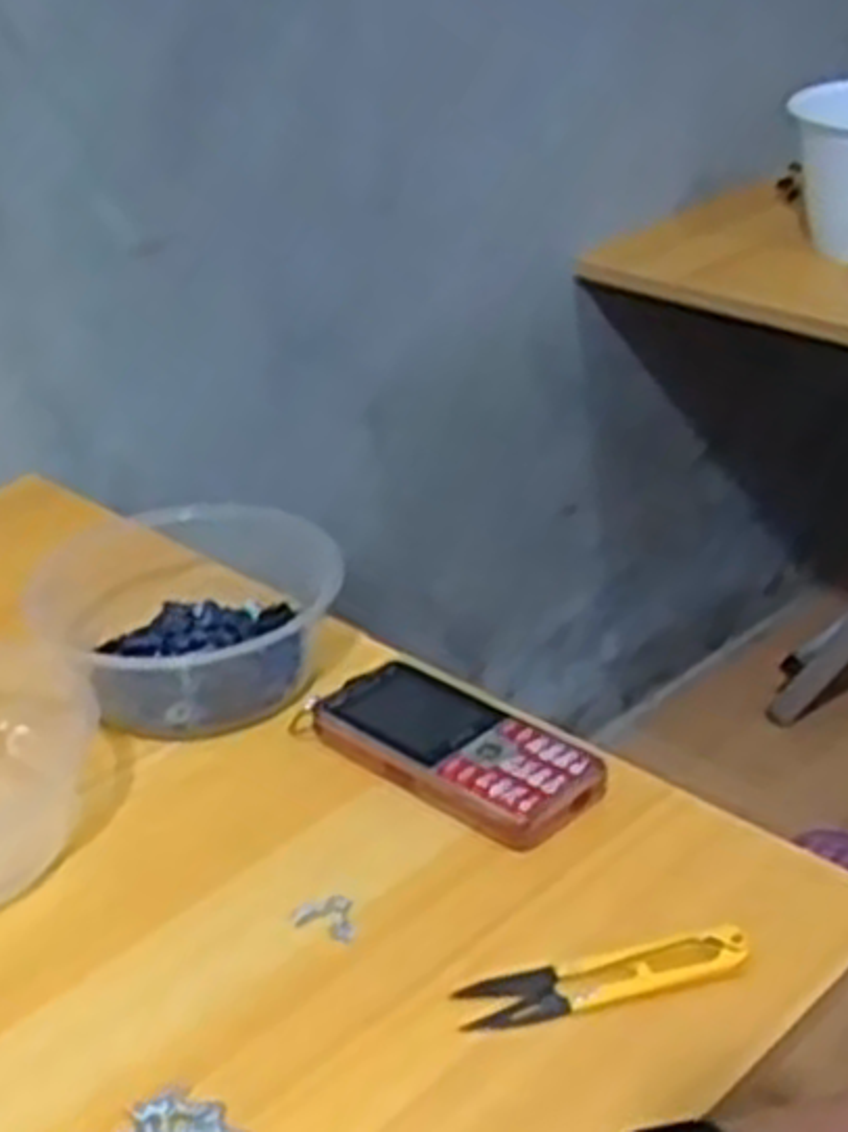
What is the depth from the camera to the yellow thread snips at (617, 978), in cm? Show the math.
Edges: (453, 999), (744, 935)
True size across the view ≈ 10.6 cm
Apparent size = √((744 - 453)² + (999 - 935)²) = 298 px
Focal length ≈ 1530 px
Depth = focal length · true size / apparent size = 1530 · 10.6 / 298 = 54.4 cm
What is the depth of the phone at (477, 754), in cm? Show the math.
Edges: (342, 684), (575, 814)
True size across the view ≈ 11.5 cm
Apparent size = √((575 - 342)² + (814 - 684)²) = 267 px
Depth = focal length · true size / apparent size = 1530 · 11.5 / 267 = 65.9 cm
